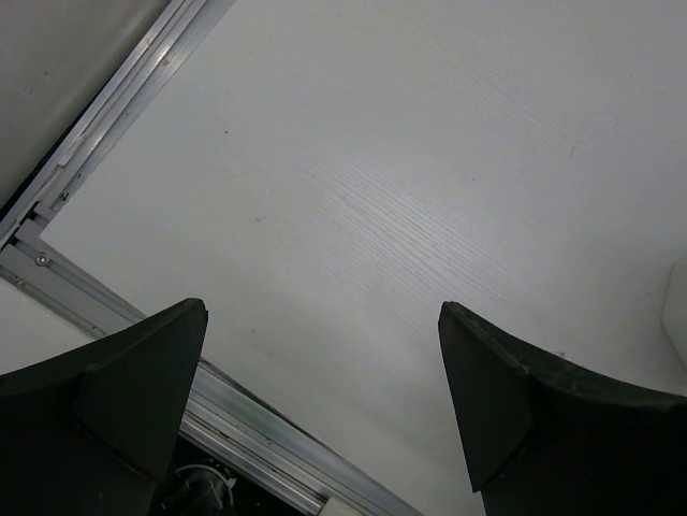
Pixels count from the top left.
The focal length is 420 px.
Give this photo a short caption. Open gripper over a white tabletop
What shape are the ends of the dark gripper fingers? They are angular and taper to a narrow tip.
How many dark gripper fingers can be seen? Two
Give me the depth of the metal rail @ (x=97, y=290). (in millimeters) 393
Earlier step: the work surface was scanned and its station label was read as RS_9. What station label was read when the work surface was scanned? The station label was read as RS_9.
